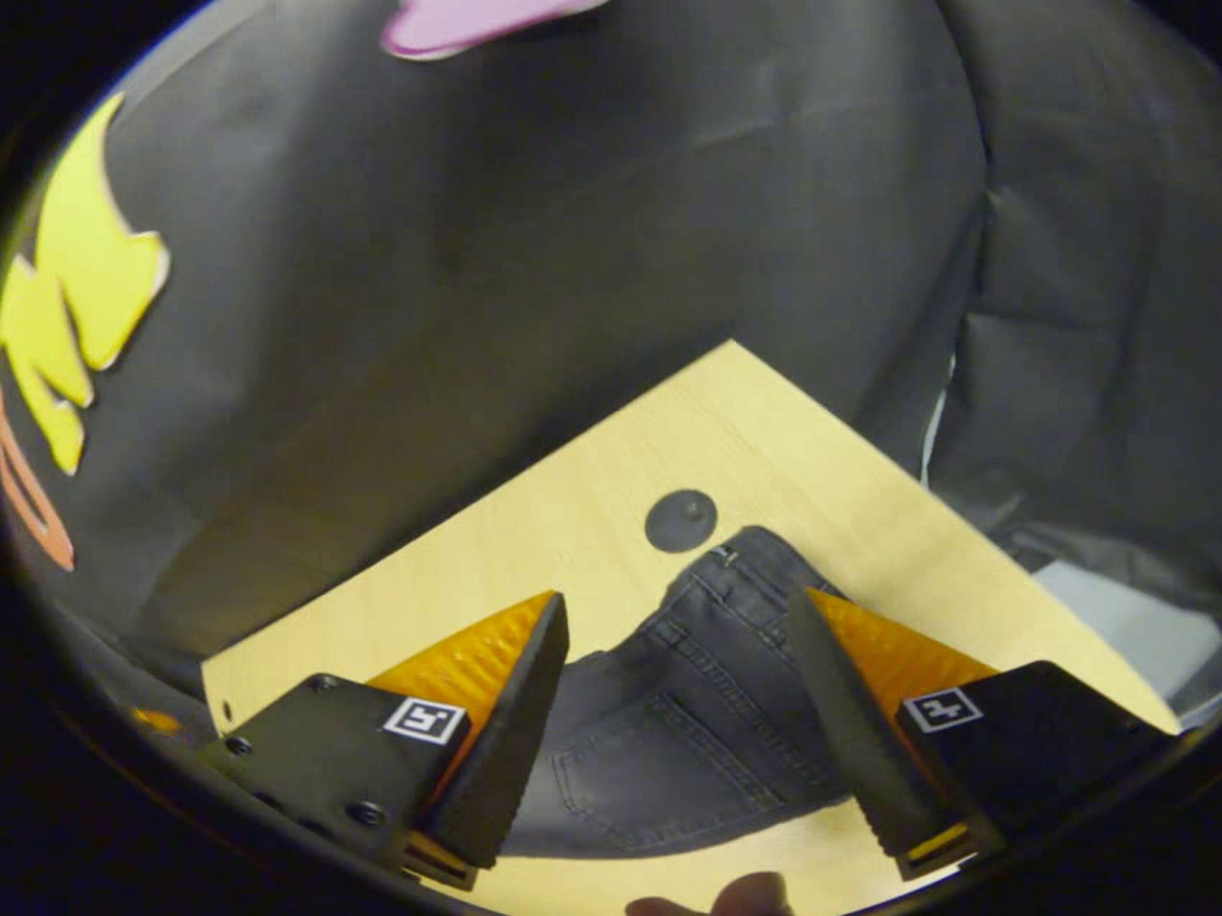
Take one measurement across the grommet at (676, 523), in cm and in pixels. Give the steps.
Actual span ≈ 5.7 cm
Edge pixels: (647, 538), (714, 504)
Span in the image = √((714 − 647)² + (538 − 504)²) = 75 px
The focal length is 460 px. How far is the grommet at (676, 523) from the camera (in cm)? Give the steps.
Depth = focal length × actual span / span in the image = 460 × 5.7 / 75 = 35.0 cm
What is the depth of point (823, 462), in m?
0.320
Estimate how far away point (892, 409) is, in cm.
62.7
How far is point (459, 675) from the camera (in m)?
0.086
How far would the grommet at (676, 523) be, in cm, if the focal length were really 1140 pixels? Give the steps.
Depth = focal length × actual span / span in the image = 1140 × 5.7 / 75 = 86.6 cm
